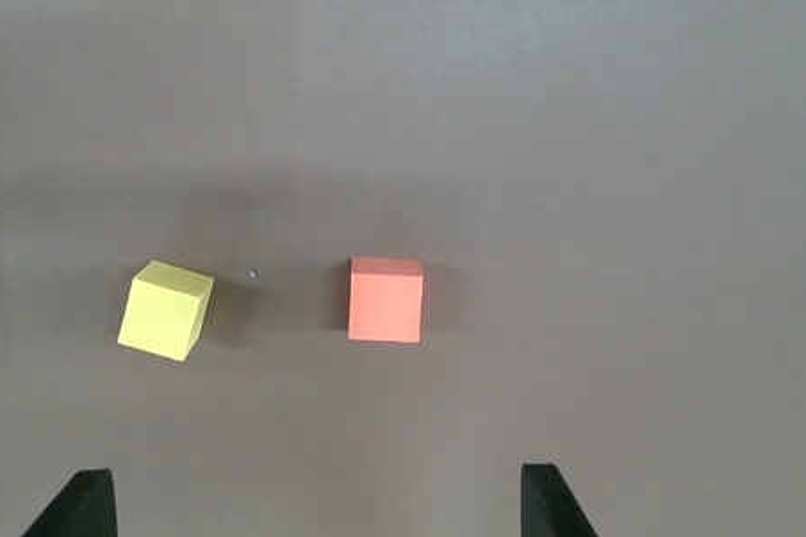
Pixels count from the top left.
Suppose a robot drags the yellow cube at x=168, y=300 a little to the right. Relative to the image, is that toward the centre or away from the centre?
toward the centre
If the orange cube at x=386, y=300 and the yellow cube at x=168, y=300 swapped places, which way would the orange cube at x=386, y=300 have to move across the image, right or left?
left
